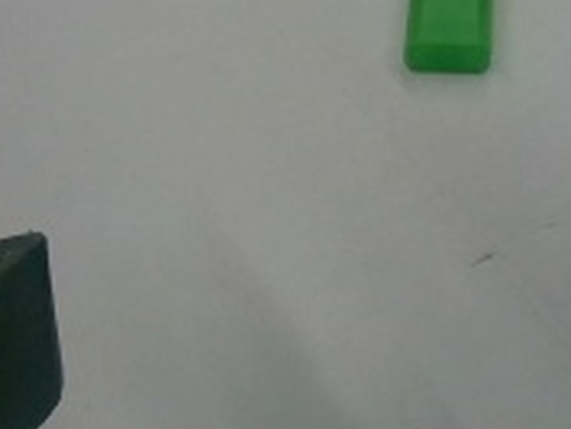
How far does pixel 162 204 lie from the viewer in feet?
0.62

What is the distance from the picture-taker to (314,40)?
0.21m

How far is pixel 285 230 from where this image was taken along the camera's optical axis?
179 mm

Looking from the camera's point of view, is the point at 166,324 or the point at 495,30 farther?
the point at 495,30

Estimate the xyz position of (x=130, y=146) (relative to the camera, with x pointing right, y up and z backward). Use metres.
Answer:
(-0.043, 0.019, -0.201)

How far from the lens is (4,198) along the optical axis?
199 millimetres

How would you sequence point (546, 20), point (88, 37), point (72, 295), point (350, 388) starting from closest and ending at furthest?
1. point (350, 388)
2. point (72, 295)
3. point (546, 20)
4. point (88, 37)

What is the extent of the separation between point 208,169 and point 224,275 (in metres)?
0.03

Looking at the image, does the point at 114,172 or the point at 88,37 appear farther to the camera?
the point at 88,37

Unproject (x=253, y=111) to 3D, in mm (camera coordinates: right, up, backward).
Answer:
(-9, 29, -201)

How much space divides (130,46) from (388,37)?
80 millimetres

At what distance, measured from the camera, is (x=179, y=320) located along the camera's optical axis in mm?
171

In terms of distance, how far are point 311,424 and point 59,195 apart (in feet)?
0.31

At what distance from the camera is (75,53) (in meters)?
0.22

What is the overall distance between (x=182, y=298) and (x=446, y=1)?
0.11 metres

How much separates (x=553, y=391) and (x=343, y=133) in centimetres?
8.5

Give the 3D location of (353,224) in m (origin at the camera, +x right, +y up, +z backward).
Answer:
(0.017, -0.002, -0.177)

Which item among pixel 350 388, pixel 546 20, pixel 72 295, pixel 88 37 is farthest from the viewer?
pixel 88 37

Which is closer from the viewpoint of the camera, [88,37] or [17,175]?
[17,175]

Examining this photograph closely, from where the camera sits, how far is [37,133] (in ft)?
0.69

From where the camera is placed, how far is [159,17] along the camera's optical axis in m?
0.23

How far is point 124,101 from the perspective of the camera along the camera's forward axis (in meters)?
0.21

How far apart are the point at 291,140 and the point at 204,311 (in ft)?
0.17
